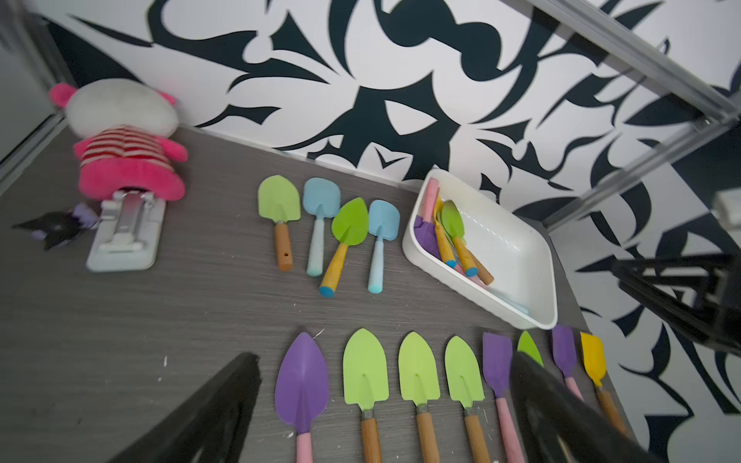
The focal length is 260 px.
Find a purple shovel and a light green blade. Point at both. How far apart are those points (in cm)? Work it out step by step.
Purple shovel: pixel (302, 384), depth ≈ 35.2 cm
Light green blade: pixel (364, 359), depth ≈ 40.5 cm
Difference across the image ≈ 8.2 cm
Depth difference = 40.5 − 35.2 = 5.3 cm
Straight-line distance = √(difference across the image² + depth difference²) = √(8.2² + 5.3²) = 9.8 cm
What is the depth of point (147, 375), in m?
0.304
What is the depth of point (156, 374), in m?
0.307
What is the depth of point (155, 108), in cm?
40.3
